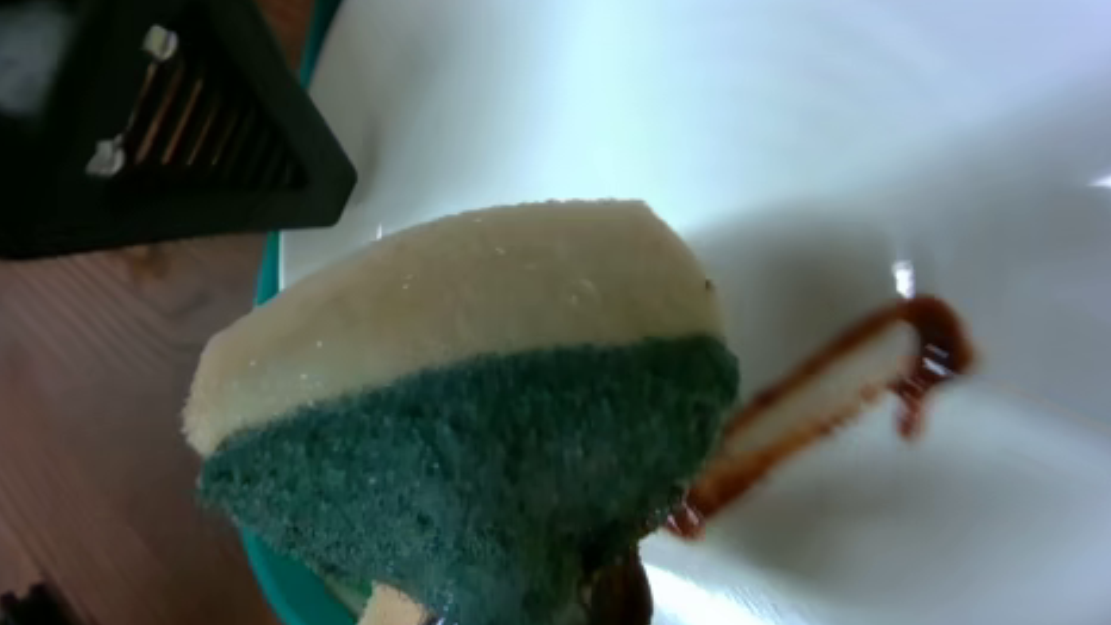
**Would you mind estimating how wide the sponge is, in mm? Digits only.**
53

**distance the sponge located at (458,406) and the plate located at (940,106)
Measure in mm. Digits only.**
103

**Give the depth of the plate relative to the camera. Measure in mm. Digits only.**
127

